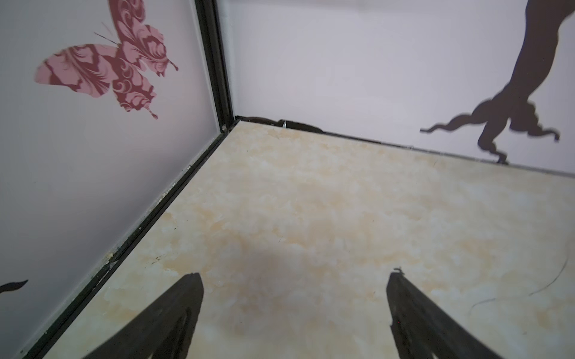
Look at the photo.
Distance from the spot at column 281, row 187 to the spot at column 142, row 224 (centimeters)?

My estimate is 22.0 centimeters.

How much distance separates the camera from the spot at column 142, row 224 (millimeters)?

The depth is 309 millimeters.

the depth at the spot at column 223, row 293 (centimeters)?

I'd say 21.5 centimeters.

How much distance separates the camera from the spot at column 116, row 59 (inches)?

10.2 inches from the camera.

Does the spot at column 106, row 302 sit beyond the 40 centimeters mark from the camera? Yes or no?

no

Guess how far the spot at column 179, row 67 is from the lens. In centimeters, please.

I'd estimate 36.1 centimeters.

